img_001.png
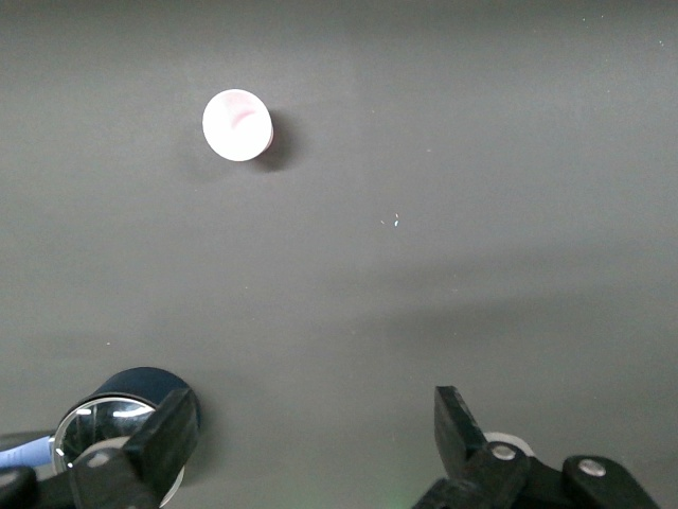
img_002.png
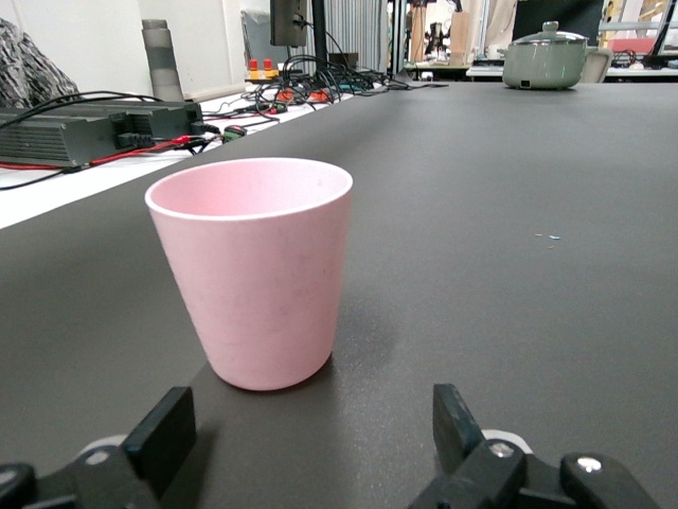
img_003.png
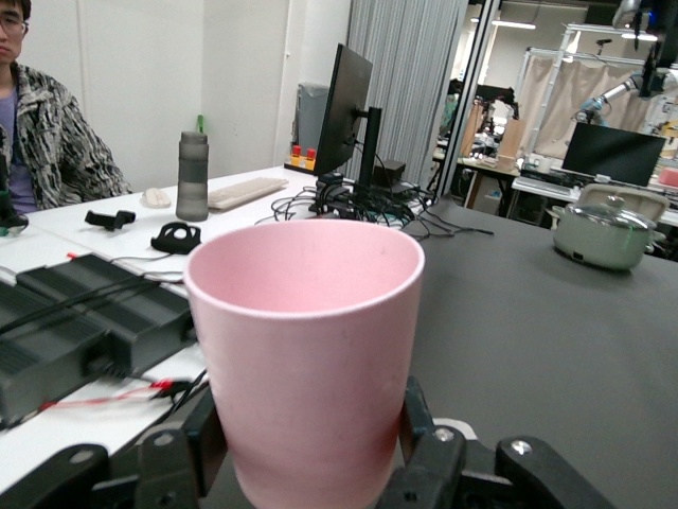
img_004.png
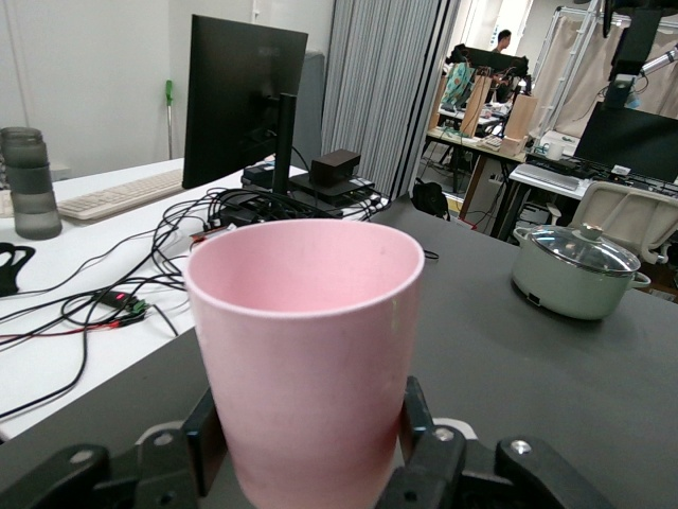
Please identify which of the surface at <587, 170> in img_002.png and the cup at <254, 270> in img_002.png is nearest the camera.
the cup at <254, 270> in img_002.png
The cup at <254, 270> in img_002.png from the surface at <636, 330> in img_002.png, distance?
7.5 in
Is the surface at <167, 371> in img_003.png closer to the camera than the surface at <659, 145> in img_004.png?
yes
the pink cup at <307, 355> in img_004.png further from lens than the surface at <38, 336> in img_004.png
no
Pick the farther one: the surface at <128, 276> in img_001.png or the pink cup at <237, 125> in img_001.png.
the surface at <128, 276> in img_001.png
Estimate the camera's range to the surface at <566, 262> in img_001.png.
22.6 in
